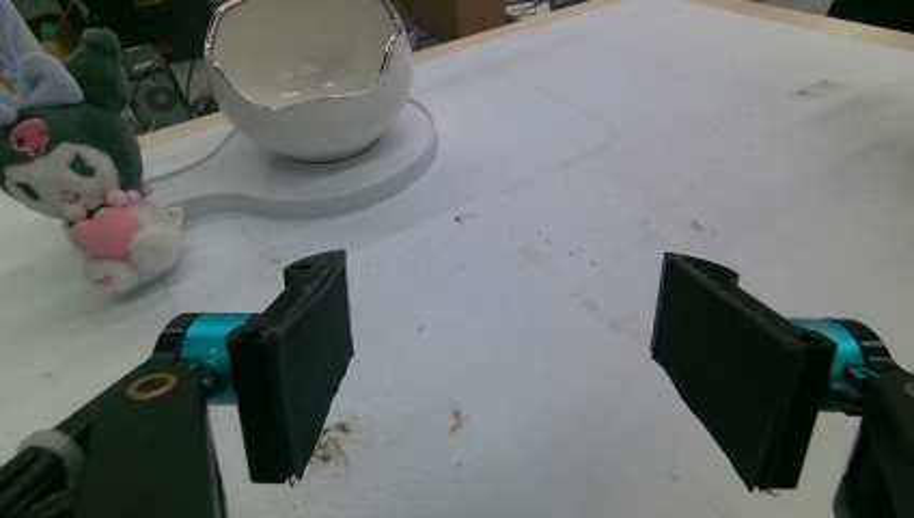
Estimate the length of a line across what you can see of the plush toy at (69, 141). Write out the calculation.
Physical size ≈ 12.1 cm
Opposite edges: (37, 53), (124, 292)
Size in the image = √((124 − 37)² + (292 − 53)²) = 254 px
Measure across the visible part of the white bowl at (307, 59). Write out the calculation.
Physical size ≈ 12.4 cm
Opposite edges: (210, 80), (410, 80)
Size in the image = 410 − 210 = 200 px
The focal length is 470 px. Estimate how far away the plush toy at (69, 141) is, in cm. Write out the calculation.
Depth = focal length × physical size ÷ size in the image = 470 × 12.1 ÷ 254 = 22.4 cm
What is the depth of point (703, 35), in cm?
51.5
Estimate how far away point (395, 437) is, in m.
0.192
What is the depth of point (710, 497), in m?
0.168
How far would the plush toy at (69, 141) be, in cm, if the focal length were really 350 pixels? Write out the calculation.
Depth = focal length × physical size ÷ size in the image = 350 × 12.1 ÷ 254 = 16.7 cm
